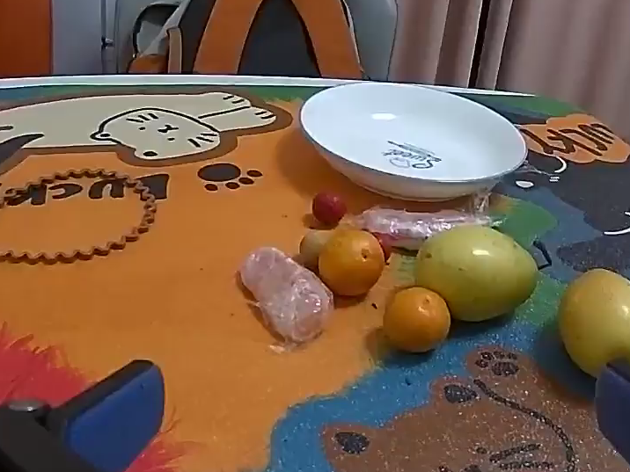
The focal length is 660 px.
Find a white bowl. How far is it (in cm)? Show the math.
Pixel: (406, 141)
Edge pixels: (300, 120), (520, 164)
Size in pixels = √((520 - 300)² + (164 - 120)²) = 224 px
Actual size ≈ 19.9 cm
Depth = focal length · actual size / size in pixels = 660 · 19.9 / 224 = 58.6 cm
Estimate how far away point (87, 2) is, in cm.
117.9
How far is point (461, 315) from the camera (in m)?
0.409
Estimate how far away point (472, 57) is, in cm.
195.7
